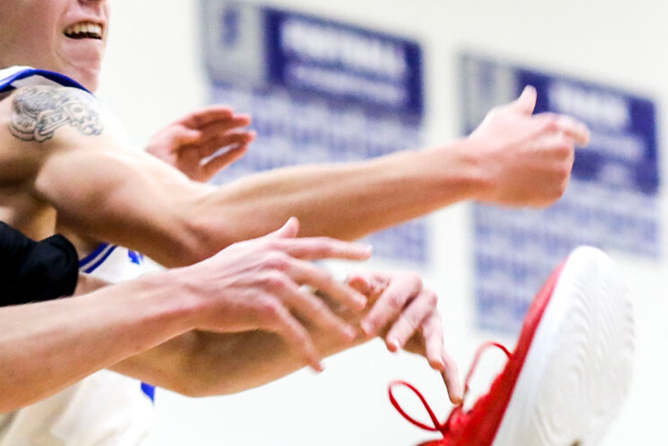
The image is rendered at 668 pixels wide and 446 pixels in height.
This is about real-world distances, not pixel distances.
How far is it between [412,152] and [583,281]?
1322 millimetres

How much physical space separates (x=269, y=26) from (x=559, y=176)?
30.0 feet

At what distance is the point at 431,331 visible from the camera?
3.33m

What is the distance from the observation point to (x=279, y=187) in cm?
409

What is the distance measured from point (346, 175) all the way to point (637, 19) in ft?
37.9

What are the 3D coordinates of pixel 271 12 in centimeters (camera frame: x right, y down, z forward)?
(-41, -139, 1301)

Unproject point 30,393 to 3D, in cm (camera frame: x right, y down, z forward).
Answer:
(-49, 28, 317)

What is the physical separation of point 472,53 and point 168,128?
9652 millimetres

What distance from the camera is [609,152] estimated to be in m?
14.7

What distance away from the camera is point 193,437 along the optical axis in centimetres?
1208

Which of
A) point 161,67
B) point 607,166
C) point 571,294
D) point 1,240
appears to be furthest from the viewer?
point 607,166

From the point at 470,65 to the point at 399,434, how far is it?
277 centimetres

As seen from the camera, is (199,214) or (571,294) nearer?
(571,294)

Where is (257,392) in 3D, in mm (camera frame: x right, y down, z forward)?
(-490, 1081, 12421)

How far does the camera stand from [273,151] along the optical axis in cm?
1277

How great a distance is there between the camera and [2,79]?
4.35 metres

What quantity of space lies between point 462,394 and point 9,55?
2.04m

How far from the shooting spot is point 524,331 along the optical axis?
2.95m

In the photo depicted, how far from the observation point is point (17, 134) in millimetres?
4242

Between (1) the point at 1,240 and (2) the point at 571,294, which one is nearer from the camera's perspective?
(2) the point at 571,294

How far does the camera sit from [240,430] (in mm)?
12353

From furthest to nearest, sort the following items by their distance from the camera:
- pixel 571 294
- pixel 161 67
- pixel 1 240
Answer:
1. pixel 161 67
2. pixel 1 240
3. pixel 571 294

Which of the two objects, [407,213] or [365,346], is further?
[365,346]
